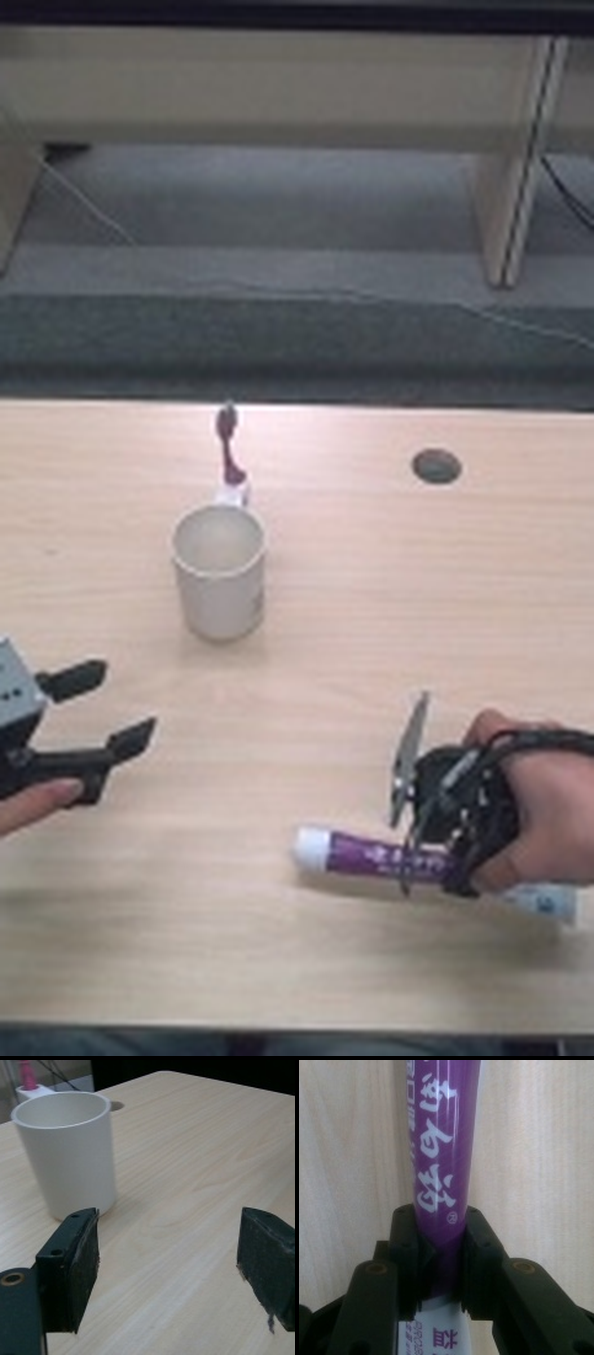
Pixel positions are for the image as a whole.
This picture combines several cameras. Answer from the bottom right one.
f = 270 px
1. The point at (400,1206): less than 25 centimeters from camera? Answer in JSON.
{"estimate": true}
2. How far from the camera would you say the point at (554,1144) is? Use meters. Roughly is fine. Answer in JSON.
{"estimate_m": 0.11}
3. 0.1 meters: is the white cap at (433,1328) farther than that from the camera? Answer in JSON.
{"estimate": false}
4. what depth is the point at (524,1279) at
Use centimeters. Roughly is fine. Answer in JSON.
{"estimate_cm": 7}
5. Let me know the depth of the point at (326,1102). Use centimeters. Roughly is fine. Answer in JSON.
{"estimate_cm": 10}
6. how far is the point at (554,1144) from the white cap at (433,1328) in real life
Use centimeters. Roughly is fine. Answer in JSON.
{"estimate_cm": 8}
